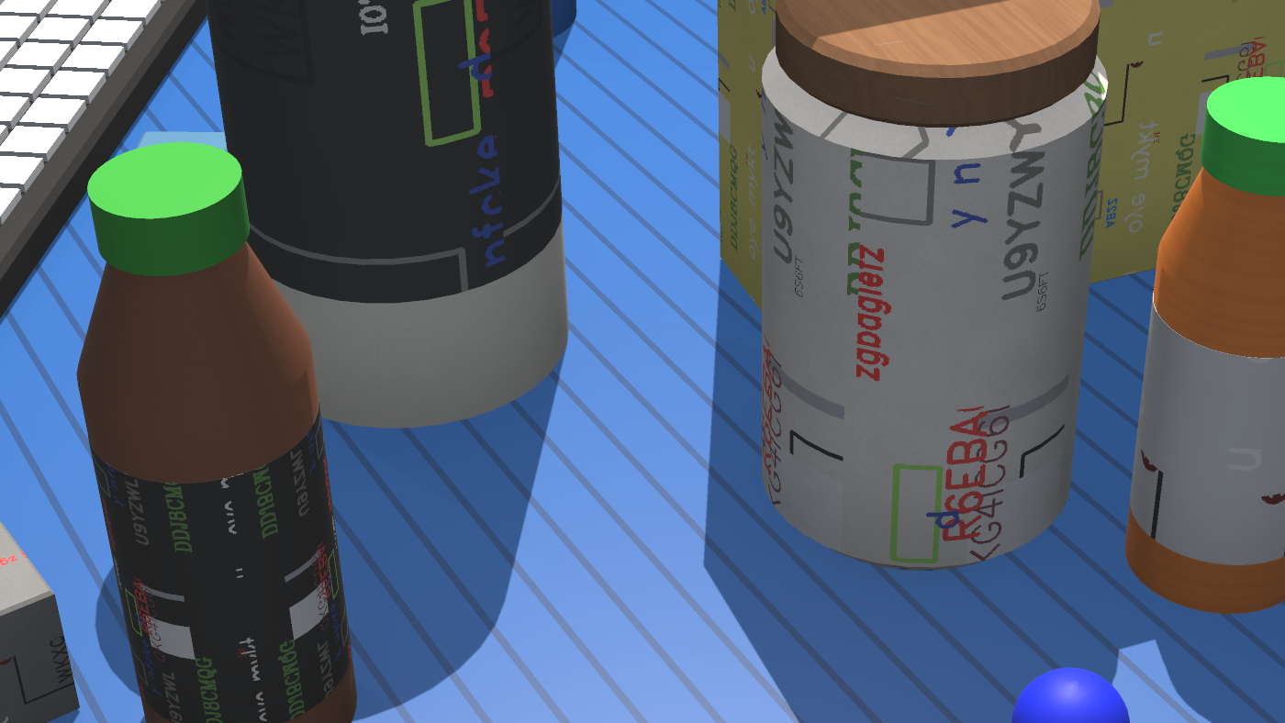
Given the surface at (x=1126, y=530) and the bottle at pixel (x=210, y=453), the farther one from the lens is the surface at (x=1126, y=530).
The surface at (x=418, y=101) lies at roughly fifty-seven centimetres from the camera.
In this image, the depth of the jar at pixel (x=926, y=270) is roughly fifty-two centimetres.
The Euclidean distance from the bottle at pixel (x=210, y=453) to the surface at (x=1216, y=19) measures thirty-two centimetres.
